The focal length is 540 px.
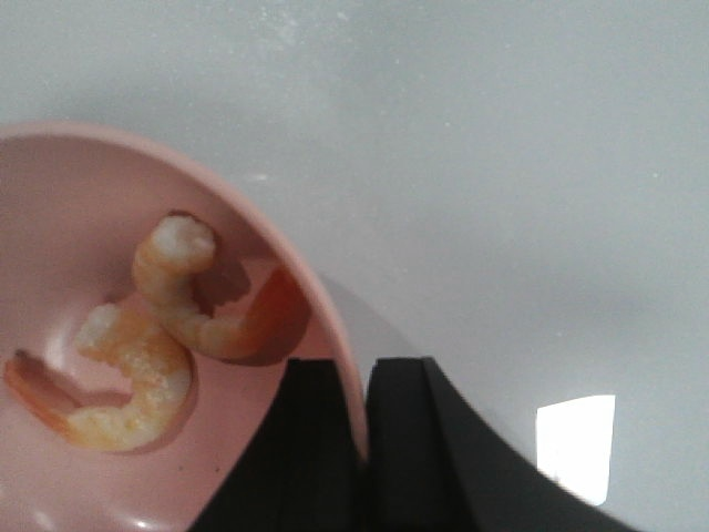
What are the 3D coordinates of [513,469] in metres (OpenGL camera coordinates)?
(0.022, -0.029, -0.075)

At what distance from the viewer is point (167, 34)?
166 millimetres

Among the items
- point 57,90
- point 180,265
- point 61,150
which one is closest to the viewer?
point 61,150

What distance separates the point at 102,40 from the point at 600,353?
174 millimetres

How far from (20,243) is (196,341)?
52 millimetres

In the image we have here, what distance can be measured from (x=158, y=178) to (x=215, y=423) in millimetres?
75

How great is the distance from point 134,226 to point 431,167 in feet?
0.275

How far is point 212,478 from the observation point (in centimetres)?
16.1

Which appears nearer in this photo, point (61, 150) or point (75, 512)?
point (61, 150)

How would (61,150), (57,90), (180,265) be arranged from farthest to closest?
(57,90)
(180,265)
(61,150)

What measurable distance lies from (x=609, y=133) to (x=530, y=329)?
0.190 ft

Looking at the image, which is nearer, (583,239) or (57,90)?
(583,239)

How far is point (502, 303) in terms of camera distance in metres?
0.156

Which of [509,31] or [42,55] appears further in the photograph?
[42,55]

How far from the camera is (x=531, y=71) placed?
0.498ft

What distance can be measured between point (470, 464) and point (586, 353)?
0.092 metres

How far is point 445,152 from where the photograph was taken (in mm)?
157

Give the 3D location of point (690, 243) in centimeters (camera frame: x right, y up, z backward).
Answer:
(9.0, 0.3, -14.7)

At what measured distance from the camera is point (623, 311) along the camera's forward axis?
15.0 centimetres

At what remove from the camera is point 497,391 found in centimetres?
15.7

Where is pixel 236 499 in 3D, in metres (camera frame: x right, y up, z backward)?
(-0.015, -0.032, -0.071)

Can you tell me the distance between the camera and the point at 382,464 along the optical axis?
0.080 meters

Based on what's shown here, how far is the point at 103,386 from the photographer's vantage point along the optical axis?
0.534ft
